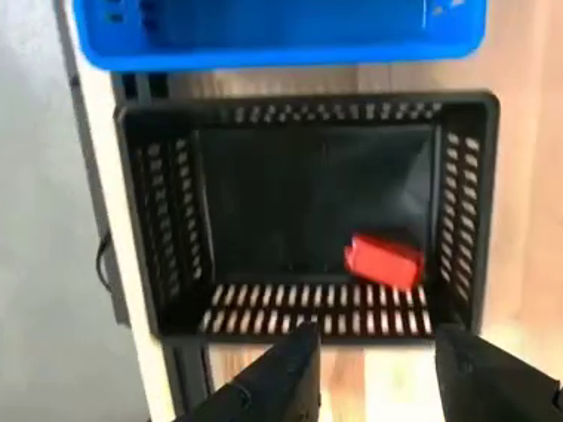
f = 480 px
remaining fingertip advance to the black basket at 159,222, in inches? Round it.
5 inches
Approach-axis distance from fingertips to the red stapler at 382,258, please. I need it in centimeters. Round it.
13 centimeters
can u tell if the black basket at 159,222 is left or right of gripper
left
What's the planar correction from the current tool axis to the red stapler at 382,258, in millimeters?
right 12 millimeters, down 21 millimeters
